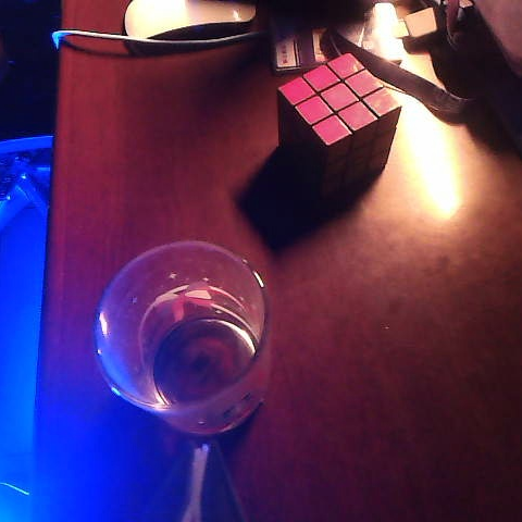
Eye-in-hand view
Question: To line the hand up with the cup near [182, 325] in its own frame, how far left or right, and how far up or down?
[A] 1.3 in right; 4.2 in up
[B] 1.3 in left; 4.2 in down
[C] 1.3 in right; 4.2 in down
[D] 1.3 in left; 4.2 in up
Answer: B

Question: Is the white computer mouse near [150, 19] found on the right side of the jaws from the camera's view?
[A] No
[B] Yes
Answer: A

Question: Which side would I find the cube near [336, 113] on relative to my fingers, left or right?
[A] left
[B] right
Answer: B

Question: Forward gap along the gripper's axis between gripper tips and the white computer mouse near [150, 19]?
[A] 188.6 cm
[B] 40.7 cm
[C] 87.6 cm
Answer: B

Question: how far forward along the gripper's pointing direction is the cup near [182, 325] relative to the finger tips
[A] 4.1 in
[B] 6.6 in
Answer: B

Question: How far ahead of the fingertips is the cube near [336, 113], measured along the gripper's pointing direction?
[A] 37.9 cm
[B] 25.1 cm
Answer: B

